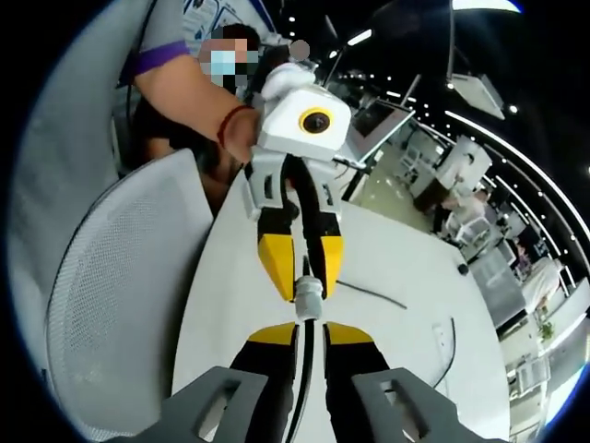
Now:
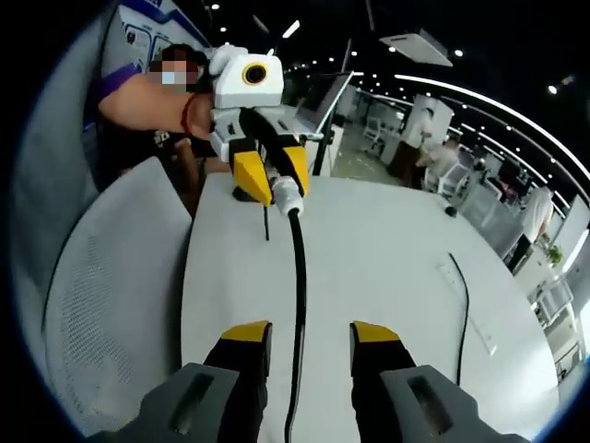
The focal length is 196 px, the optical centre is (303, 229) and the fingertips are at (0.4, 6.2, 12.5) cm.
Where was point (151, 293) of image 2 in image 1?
[158, 290]
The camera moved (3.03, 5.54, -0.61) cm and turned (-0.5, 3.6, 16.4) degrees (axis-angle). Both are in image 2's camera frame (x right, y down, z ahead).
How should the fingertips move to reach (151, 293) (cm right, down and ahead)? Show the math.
In image 1: (158, 290)
Lens distortion: too large to triangulate
Depth by eye ~ 21.4 cm
Right of the camera ~ -22.6 cm
Down from the camera ~ 9.5 cm
From the fingertips = (right, down, depth) - fingertips = (-22.6, 9.5, 21.4) - (0.4, 6.2, 12.5) = (-23.0, 3.3, 8.9) cm
Between the fingers? no
